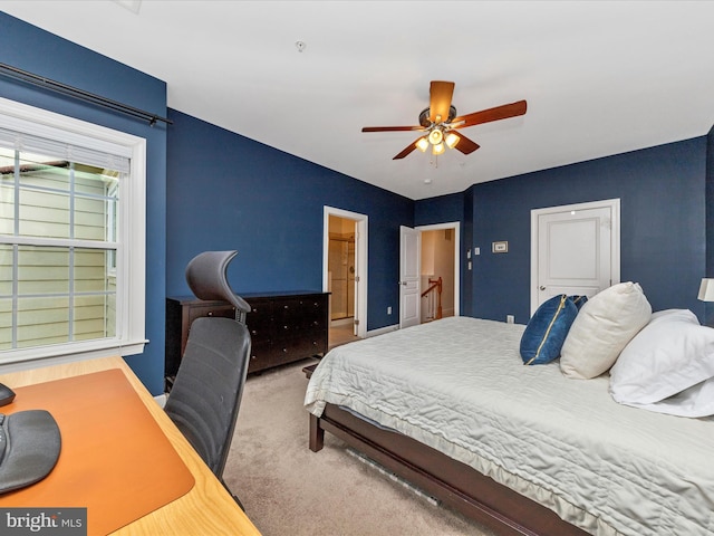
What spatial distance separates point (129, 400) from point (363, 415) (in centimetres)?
109

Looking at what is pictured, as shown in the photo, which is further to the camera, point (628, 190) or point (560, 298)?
point (628, 190)

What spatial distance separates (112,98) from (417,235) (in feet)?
16.4

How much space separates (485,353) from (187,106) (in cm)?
328

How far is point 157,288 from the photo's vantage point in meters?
2.48

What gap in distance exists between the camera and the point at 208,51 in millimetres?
2131

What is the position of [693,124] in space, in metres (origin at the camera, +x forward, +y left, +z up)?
(3.04, -3.37, 1.44)

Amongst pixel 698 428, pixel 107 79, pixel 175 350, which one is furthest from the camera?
pixel 175 350

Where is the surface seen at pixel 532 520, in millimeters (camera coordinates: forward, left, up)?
(1138, -659, -948)

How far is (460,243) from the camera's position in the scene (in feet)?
18.6

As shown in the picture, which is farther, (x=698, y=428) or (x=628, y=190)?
(x=628, y=190)

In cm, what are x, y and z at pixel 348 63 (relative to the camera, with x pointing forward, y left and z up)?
(220, 6, 148)

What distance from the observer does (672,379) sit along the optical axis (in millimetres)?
1108

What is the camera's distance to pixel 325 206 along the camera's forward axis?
4410mm

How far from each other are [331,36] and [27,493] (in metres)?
2.42

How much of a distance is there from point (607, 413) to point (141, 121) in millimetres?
3327

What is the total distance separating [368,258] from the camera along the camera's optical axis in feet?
17.1

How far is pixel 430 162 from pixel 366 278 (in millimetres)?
2077

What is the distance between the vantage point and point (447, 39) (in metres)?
1.95

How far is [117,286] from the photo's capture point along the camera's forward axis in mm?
2307

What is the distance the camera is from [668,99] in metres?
2.63

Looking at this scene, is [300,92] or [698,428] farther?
[300,92]

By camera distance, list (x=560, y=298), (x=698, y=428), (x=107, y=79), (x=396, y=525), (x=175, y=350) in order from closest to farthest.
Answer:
(x=698, y=428)
(x=396, y=525)
(x=560, y=298)
(x=107, y=79)
(x=175, y=350)
